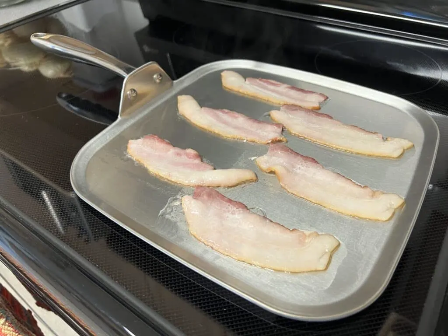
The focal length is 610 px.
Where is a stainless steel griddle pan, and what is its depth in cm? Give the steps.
Position in the image: (278, 205)
Opposite edges: (34, 42), (410, 230)
Size in the image = sqrt((410 - 34)^2 + (230 - 42)^2) = 420 px
Real size: about 43.0 cm
Distance from the camera = focal length * real size / size in the image = 610 * 43.0 / 420 = 62.5 cm
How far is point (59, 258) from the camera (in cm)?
54.7
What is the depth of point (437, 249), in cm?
53.9
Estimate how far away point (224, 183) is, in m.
0.616
